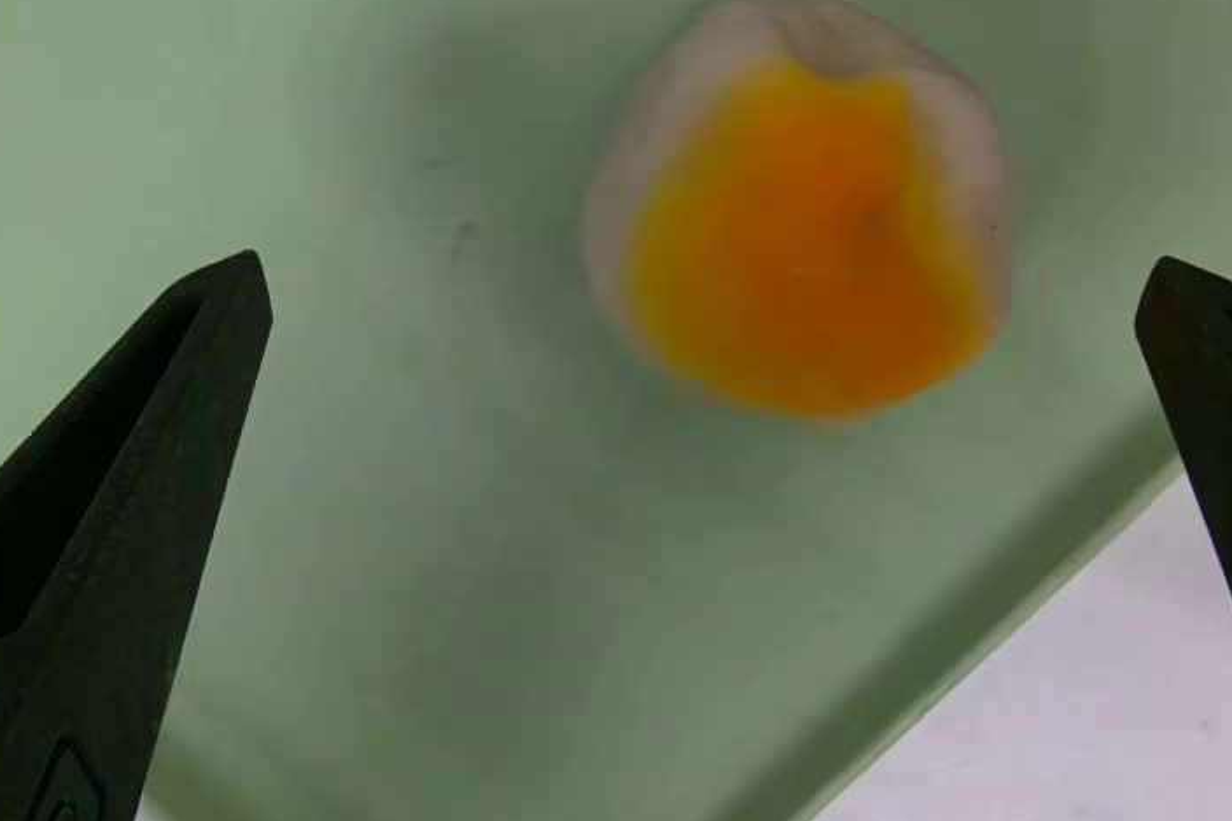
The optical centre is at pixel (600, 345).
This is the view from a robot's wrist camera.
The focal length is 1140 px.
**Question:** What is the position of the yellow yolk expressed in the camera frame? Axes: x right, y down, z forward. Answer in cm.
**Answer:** (2.7, -0.7, 15.0)

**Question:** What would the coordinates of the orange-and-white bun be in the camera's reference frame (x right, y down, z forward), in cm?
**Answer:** (2.5, -1.8, 14.6)

